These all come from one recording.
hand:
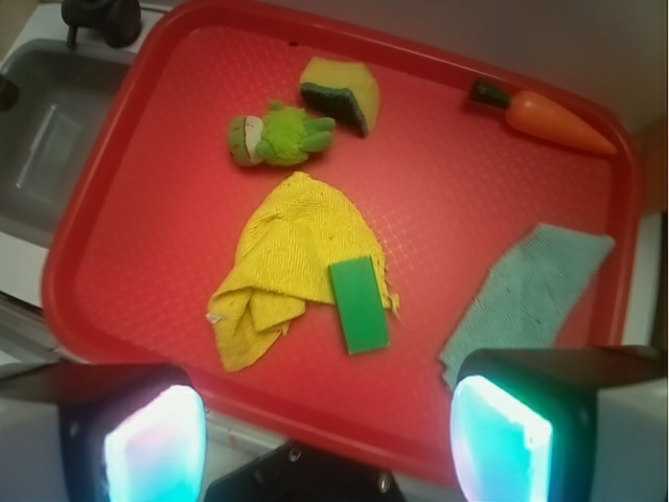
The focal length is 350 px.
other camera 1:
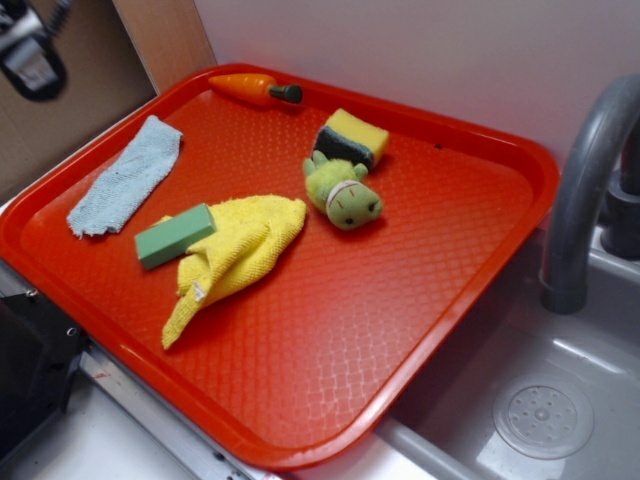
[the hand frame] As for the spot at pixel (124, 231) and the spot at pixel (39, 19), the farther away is the spot at pixel (39, 19).
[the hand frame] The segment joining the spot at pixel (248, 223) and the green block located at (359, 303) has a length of 0.092 metres.
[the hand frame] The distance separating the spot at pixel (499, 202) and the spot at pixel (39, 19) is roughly 0.463 metres.
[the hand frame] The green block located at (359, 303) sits 0.227 metres from the camera.
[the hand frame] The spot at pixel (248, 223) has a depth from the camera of 0.236 metres.
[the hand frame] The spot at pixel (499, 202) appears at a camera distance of 0.251 metres.
